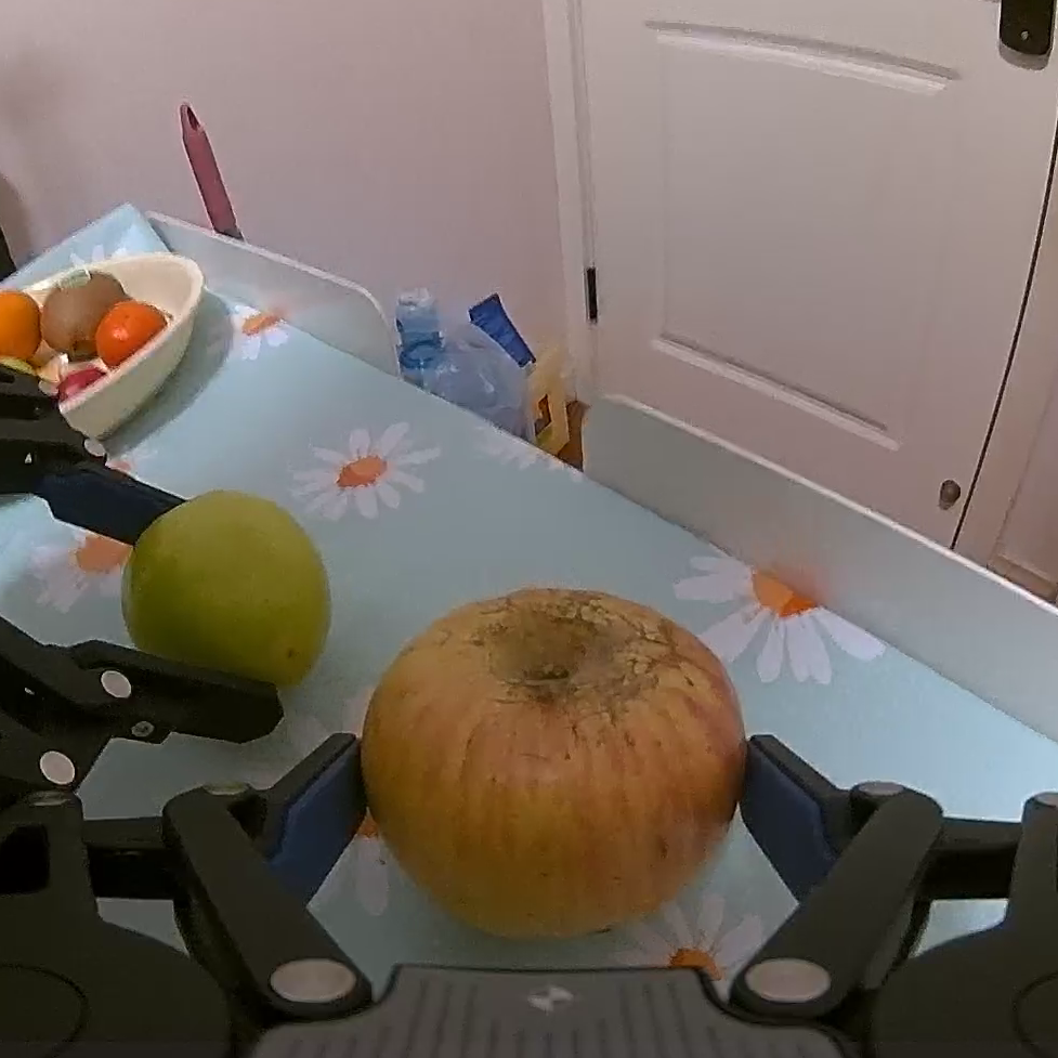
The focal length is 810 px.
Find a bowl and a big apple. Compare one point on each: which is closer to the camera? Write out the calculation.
Bowl: pixel (164, 351), depth: about 32.1 cm
Big apple: pixel (553, 761), depth: about 11.2 cm
Compare the depths: 11.2 < 32.1
Closer: big apple
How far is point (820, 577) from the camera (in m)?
0.219
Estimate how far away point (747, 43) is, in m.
0.945
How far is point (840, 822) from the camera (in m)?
0.096
